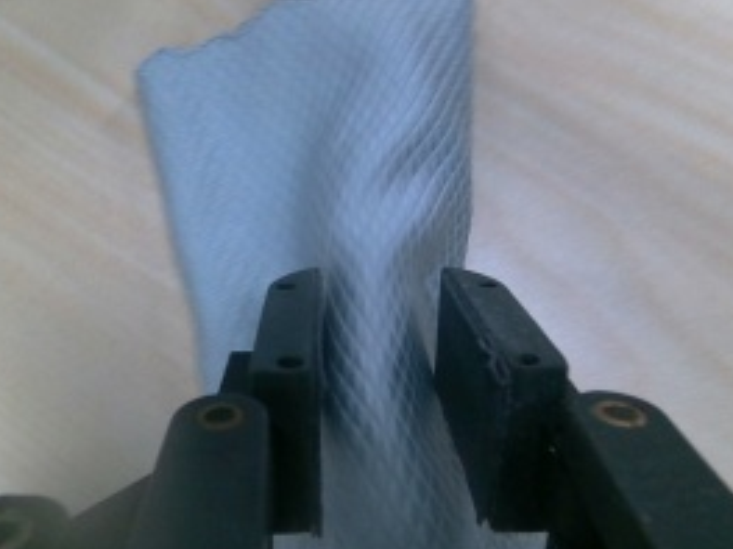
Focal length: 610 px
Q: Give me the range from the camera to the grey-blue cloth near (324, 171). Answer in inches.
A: About 4.1 inches.
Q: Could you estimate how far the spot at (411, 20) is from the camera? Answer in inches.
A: About 4.3 inches.
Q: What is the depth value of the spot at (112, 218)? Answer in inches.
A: About 5.3 inches.
